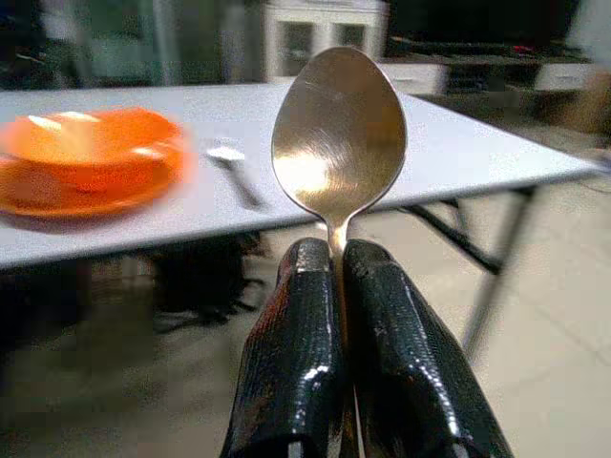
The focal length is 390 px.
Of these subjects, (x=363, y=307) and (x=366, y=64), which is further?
(x=366, y=64)

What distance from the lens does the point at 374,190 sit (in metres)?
0.117

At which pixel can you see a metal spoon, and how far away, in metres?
[339,134], 0.123 metres

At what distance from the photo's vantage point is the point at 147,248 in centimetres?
35.8

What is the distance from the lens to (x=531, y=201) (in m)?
0.576

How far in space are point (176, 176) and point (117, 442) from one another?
703mm

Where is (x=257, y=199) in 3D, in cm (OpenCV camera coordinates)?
(-5.2, -2.9, 42.2)

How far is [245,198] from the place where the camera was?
1.391 feet

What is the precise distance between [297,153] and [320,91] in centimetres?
2.2

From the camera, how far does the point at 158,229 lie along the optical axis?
14.52 inches

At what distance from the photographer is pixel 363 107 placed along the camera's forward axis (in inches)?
4.81

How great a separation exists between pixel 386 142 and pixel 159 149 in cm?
35.5

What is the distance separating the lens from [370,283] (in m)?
0.073

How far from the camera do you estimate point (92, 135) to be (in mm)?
474

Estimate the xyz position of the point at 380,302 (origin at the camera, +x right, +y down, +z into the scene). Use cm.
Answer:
(1.3, 1.3, 6.7)

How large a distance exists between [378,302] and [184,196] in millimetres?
388

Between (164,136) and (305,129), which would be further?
(164,136)

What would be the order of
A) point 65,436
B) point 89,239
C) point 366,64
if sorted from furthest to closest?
1. point 65,436
2. point 89,239
3. point 366,64
